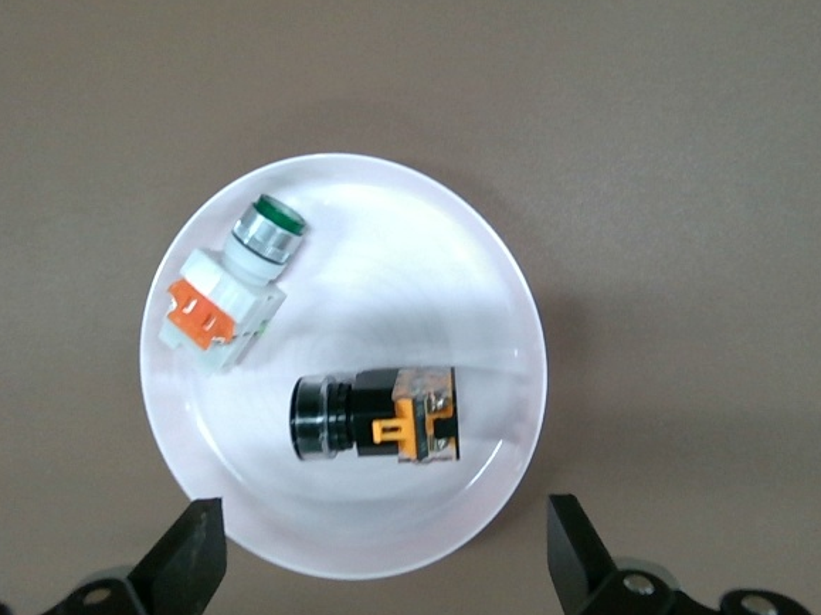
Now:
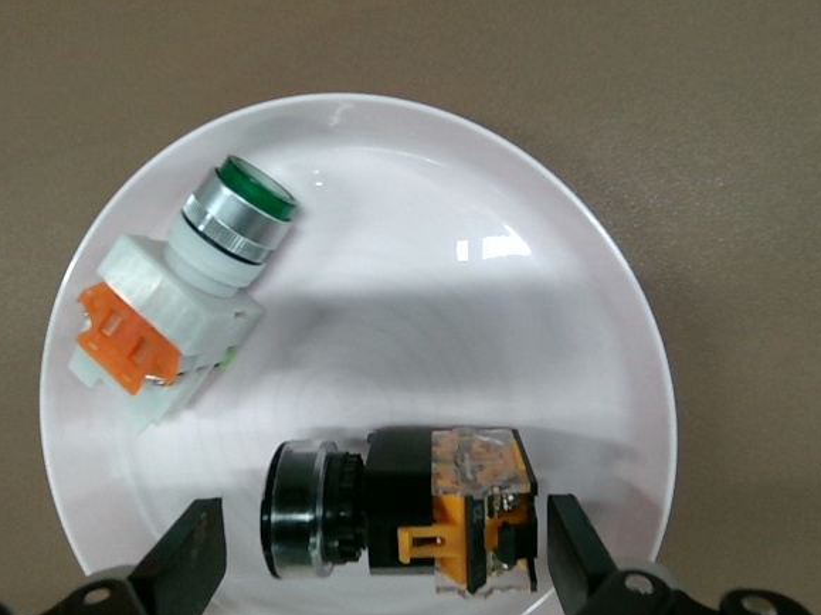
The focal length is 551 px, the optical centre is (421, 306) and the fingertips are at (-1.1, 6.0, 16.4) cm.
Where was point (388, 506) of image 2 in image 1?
[366, 407]
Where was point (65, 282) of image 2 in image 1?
[156, 280]
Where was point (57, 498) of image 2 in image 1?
[153, 421]
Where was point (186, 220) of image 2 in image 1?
[235, 236]
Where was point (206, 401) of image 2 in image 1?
[248, 359]
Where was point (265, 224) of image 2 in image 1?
[286, 238]
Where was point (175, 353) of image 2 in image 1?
[231, 322]
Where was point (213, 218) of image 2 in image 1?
[253, 236]
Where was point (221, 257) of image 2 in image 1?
[258, 260]
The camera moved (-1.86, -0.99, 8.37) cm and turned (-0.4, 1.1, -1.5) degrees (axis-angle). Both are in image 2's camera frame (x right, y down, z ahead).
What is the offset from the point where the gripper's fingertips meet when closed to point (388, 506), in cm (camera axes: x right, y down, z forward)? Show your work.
In image 1: (366, 407)
Lens distortion: small
With the camera's turn undone = (366, 407) rotated by (0.4, -1.1, 1.5) degrees = (353, 402)
Shift in y = 402 - 506 = -104 px
Pixels from centre = 402 - 306 = 96 px
Depth = (focal length * move down - pixels from centre * move ahead) / shift = (551 * (-0.99) - 96 * 8.37) / (-104) = (-545.49 - 803.52) / (-104) = -1349.01 / (-104) = 13.0 cm
Right of the camera = (x - centre x) * depth / focal length = (388 - 421) * 13.0 / 551 = -0.8 cm
Down from the camera = (y - centre y) * depth / focal length = (506 - 306) * 13.0 / 551 = 4.7 cm
From the fingertips = (right, down, depth) - fingertips = (-0.8, 4.7, 13.0) - (-1.1, 6.0, 16.4) = (0.3, -1.3, -3.4) cm
Between the fingers? maybe
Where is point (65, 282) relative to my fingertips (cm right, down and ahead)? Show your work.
In image 1: (156, 280)
Lens distortion: small
With the camera's turn undone = (156, 280) rotated by (0.4, -1.1, 1.5) degrees = (144, 269)
Shift in x = 144 - 65 = 79 px
Pixels from centre = 144 - 421 = -277 px
Depth = (focal length * move right - pixels from centre * move ahead) / shift = (551 * (-1.86) - (-277) * 8.37) / 79 = (-1024.86 - (-2318.49)) / 79 = 1293.63 / 79 = 16.4 cm
Right of the camera = (x - centre x) * depth / focal length = (65 - 421) * 16.4 / 551 = -10.6 cm
Down from the camera = (y - centre y) * depth / focal length = (282 - 306) * 16.4 / 551 = -0.7 cm
From the fingertips = (right, down, depth) - fingertips = (-10.6, -0.7, 16.4) - (-1.1, 6.0, 16.4) = (-9.5, -6.7, 0.0) cm
Between the fingers? no
